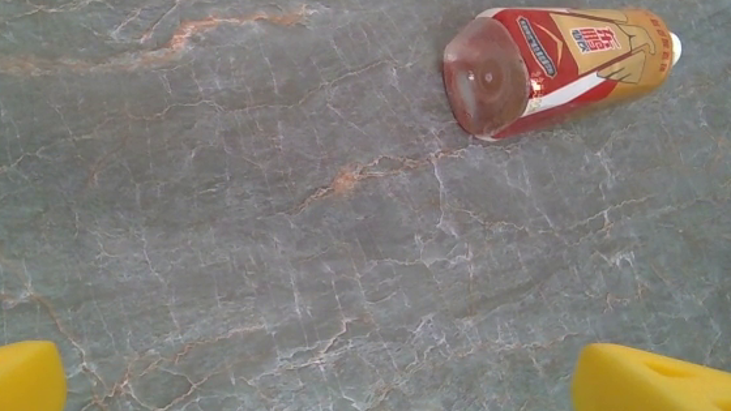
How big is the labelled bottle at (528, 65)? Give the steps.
Real span ≈ 14.8 cm
Edges: (445, 87), (668, 30)
Apparent span = √((668 - 445)² + (87 - 30)²) = 230 px
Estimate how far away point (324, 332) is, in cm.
24.5
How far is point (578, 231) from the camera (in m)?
0.331
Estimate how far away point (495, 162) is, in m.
0.321
